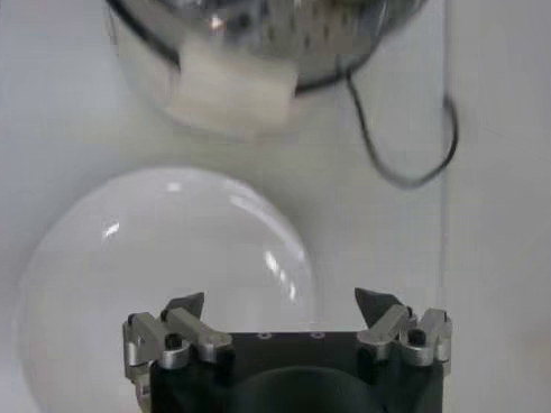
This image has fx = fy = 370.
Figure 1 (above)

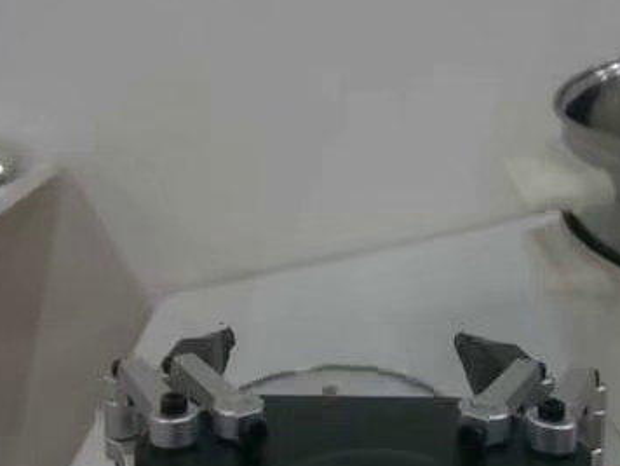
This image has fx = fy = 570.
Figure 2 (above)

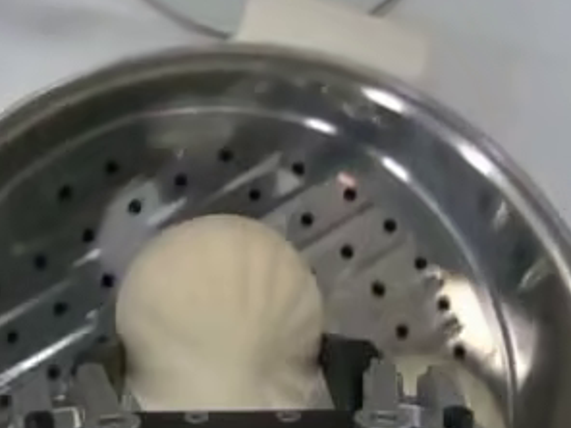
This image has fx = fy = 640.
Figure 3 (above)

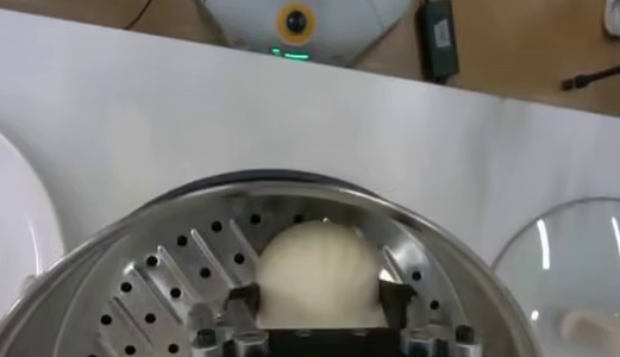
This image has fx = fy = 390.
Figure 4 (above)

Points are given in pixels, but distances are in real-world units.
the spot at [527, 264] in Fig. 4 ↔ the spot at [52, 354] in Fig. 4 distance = 45 cm
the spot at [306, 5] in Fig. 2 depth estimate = 61 cm
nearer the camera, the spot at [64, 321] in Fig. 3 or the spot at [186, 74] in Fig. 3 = the spot at [186, 74] in Fig. 3
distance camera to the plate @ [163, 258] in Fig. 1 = 41 cm
